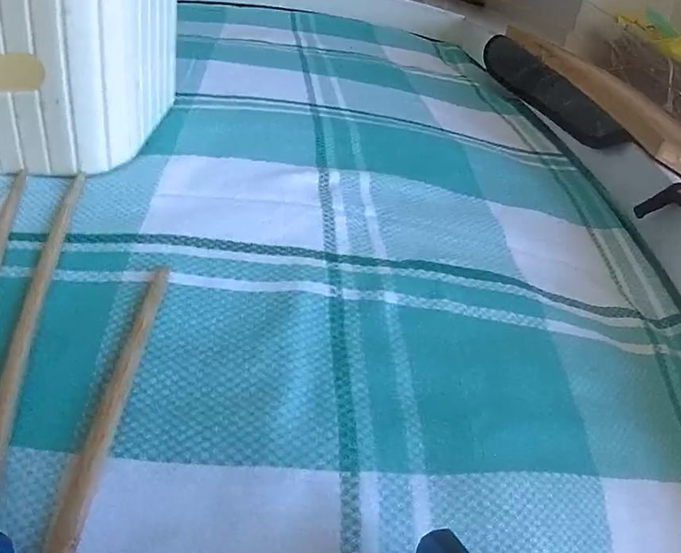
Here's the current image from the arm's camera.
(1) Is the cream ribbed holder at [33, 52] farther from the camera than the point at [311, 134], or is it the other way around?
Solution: The point at [311, 134]
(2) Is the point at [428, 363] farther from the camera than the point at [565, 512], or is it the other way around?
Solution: The point at [428, 363]
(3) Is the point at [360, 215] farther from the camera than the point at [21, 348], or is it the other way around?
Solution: The point at [360, 215]
